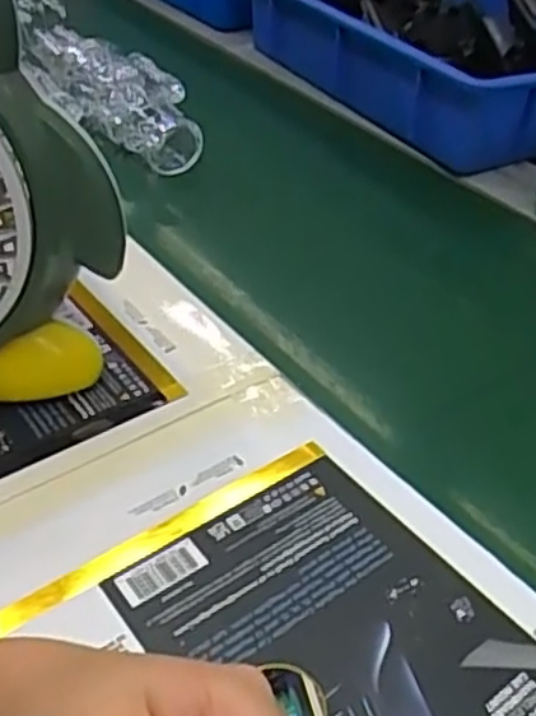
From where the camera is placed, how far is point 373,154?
0.725 m

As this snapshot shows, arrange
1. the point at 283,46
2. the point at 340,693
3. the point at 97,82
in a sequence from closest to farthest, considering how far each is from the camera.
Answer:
1. the point at 340,693
2. the point at 97,82
3. the point at 283,46

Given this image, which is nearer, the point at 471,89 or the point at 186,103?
the point at 471,89

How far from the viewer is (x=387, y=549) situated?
424mm

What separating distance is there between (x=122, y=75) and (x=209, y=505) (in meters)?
0.479

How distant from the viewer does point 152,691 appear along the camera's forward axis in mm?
235

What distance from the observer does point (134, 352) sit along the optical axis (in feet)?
1.778

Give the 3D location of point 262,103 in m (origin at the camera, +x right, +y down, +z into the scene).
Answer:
(-0.005, -0.242, 0.791)

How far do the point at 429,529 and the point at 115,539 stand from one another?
0.161 m

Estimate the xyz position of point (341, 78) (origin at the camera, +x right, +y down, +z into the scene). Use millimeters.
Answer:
(77, -291, 860)

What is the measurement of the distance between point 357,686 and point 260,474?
13.1 centimetres

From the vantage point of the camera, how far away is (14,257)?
1.499 feet

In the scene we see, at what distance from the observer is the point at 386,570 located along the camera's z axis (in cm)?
41.4

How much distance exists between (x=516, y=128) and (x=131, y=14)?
51.3 cm

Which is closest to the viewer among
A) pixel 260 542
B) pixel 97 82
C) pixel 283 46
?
pixel 260 542

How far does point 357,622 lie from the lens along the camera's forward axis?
39.3 centimetres

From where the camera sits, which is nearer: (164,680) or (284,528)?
(164,680)

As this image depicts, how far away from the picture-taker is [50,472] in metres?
0.466

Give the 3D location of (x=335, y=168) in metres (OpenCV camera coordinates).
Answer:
(0.061, -0.170, 0.744)

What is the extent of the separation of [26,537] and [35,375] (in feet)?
0.351

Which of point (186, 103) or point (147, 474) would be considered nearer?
point (147, 474)

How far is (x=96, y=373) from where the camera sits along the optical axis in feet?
1.693

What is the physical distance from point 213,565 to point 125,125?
461 mm
